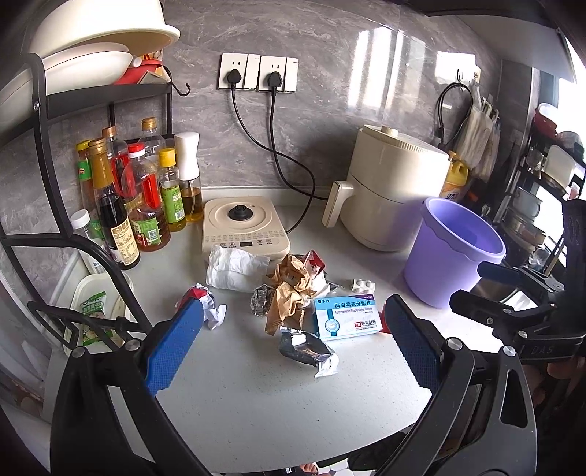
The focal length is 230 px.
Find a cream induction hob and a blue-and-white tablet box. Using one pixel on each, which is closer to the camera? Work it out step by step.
Cream induction hob: at (243, 225), depth ≈ 46.6 cm
Blue-and-white tablet box: at (346, 316), depth ≈ 31.3 cm
Comparison: 31.3 < 46.6
Answer: blue-and-white tablet box
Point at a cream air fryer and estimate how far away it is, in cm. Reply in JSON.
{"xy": [392, 190], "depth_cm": 39.8}
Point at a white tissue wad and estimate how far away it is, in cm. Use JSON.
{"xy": [234, 269], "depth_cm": 36.1}
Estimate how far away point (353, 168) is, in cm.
48.8
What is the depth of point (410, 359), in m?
0.078
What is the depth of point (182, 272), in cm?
37.1
